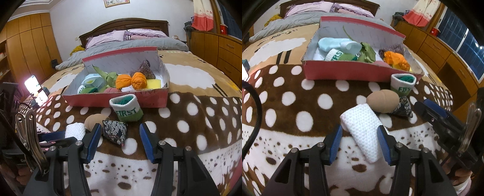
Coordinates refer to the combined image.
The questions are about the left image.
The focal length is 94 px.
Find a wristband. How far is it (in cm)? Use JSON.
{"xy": [126, 110], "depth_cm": 15.7}
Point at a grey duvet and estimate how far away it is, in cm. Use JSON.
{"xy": [128, 44], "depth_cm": 83.2}
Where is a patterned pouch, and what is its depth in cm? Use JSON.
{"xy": [114, 130], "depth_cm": 14.2}
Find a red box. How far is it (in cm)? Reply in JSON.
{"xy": [88, 99], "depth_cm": 21.3}
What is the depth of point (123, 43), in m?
0.89
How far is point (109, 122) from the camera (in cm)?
14.6
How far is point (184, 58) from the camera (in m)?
0.46
